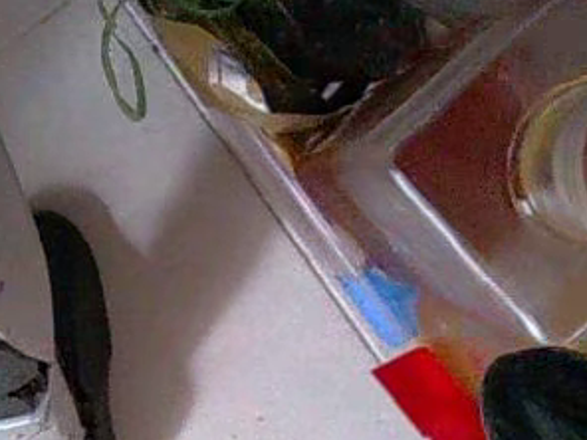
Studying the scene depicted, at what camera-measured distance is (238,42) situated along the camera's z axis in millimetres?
260

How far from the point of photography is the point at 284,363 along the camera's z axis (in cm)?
56.6

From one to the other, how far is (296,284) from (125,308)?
12.0cm

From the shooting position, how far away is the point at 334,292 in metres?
0.566

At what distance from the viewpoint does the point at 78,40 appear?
1.789 feet

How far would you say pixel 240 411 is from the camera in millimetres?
559

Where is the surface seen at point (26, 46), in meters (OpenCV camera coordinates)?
(-0.182, -0.119, 0.540)

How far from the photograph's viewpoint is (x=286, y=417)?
1.851 ft

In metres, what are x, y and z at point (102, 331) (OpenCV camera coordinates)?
(-0.131, 0.077, 0.538)

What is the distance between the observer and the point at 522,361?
0.326 ft

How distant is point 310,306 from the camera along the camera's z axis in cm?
56.9

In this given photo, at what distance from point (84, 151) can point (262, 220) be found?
0.433ft

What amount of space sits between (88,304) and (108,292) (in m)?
0.018

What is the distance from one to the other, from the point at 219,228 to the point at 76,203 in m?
0.100

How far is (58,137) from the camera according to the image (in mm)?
543

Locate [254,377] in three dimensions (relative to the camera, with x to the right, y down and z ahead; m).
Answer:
(-0.027, 0.111, 0.562)
